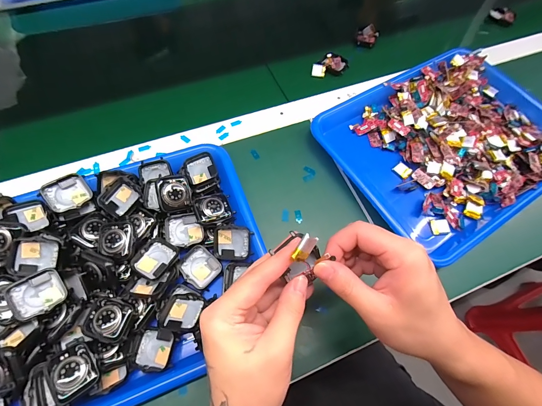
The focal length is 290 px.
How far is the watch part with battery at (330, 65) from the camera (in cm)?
49.1
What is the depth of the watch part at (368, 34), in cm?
53.4
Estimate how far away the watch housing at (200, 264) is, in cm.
32.3
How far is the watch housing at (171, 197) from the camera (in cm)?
33.3
